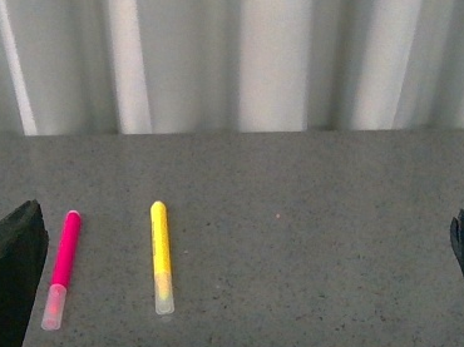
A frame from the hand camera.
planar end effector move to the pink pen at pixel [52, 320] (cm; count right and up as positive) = [-13.0, -28.5]
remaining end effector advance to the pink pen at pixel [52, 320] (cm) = 18.7
